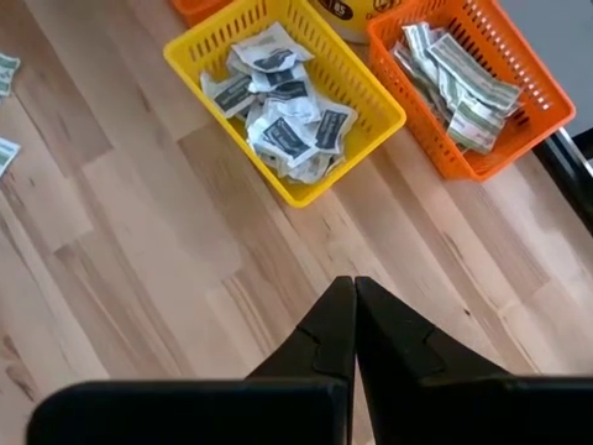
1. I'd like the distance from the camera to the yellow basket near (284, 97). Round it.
32 cm
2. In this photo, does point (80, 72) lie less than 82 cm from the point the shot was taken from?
Yes
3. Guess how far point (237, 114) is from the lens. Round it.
33 cm
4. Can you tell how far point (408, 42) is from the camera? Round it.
33 cm
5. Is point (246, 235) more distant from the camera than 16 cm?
Yes
